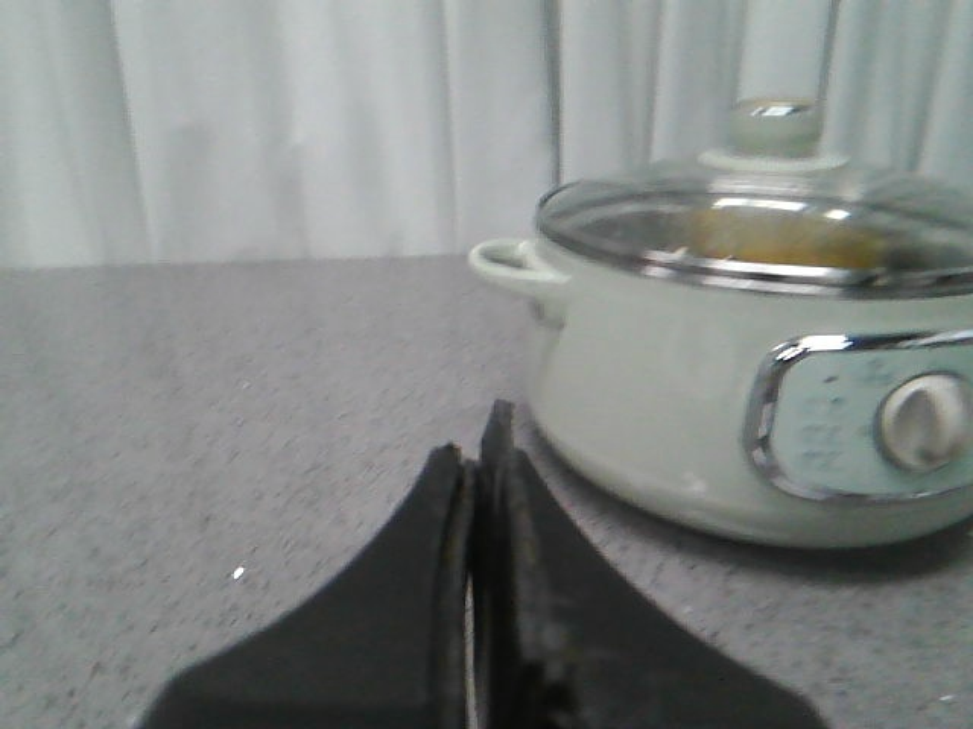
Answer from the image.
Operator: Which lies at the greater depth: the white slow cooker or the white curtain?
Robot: The white curtain, by depth.
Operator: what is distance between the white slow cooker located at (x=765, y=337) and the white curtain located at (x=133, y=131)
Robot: Somewhere around 65.6 centimetres.
